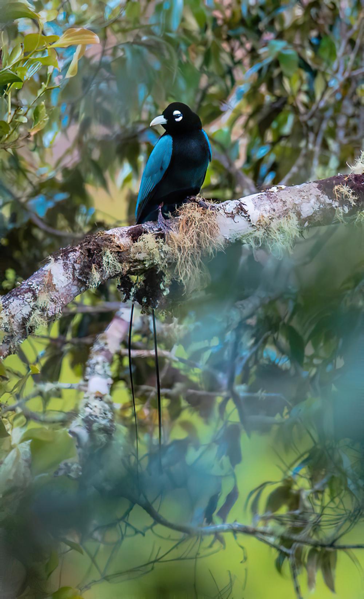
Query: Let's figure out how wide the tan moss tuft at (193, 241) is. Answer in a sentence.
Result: I'd estimate 6.8 cm.
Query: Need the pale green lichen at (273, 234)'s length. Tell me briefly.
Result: Looks like 7.5 cm.
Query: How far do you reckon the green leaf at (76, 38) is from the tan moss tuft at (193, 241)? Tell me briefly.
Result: Around 27.7 cm, point to point.
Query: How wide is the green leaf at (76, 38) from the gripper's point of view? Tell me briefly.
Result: Around 2.1 cm across.
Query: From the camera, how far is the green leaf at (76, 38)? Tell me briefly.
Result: 86.2 cm.
